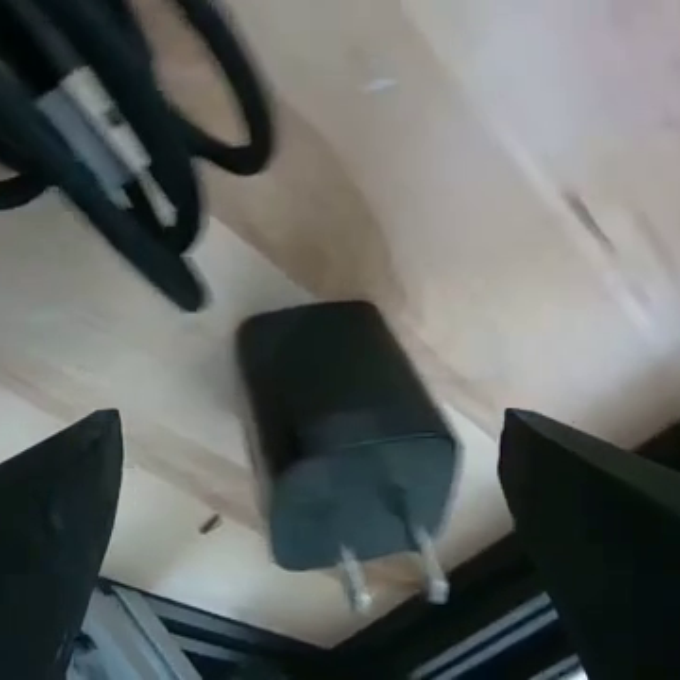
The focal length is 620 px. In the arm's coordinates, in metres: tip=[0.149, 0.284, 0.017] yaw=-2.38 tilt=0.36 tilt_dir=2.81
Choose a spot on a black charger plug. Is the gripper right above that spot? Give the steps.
Black charger plug: at (340, 454)
Spot straight below the gripper: (327, 442)
Offset right in the picture ≈ -0.002 m
Offset up in the picture ≈ 0.010 m
Picture right, in the arm's axes = (cos(yaw), sin(yaw)) = (cos(-2.38), sin(-2.38)) = (-0.724, -0.690)
Picture up, in the arm's axes = (-sin(yaw), cos(yaw)) = (0.690, -0.724)
Move = offset right * picture right + offset up * picture up = -0.002 * (-0.724, -0.690) + 0.010 * (0.690, -0.724) = (0.008, -0.006) m
Target = tip + move = (0.149, 0.284) + (0.008, -0.006) = (0.157, 0.278) m
Distance to move = sqrt(0.008^2 + (-0.006)^2) = 0.010 m
Lined up (within 0.02 m)? 0.010 < 0.02, so yes
